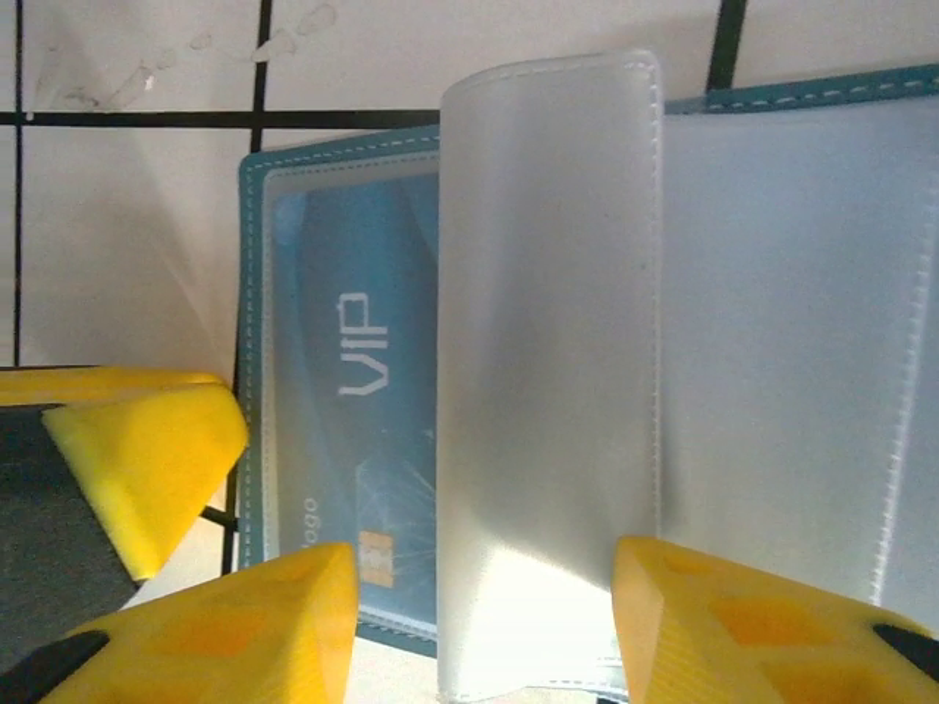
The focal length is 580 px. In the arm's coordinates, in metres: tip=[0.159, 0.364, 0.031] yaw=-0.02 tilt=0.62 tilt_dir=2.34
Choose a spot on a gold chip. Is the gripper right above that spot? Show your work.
Gold chip: at (379, 558)
Spot straight below the gripper: (490, 564)
Offset right in the image ≈ -0.030 m
Offset up in the image ≈ -0.007 m
Image right, in the arm's axes = (cos(yaw), sin(yaw)) = (cos(-0.02), sin(-0.02)) = (1.000, -0.020)
Image up, in the arm's axes = (-sin(yaw), cos(yaw)) = (0.020, 1.000)
Move = offset right × image right + offset up × image up = -0.030 × (1.000, -0.020) + (-0.007) × (0.020, 1.000) = (-0.030, -0.006) m
Target = tip + move = (0.159, 0.364) + (-0.030, -0.006) = (0.129, 0.358) m
Length of the move = √((-0.030)² + (-0.006)²) = 0.031 m
Lined up (within 0.02 m)? 0.031 ≥ 0.02, so no
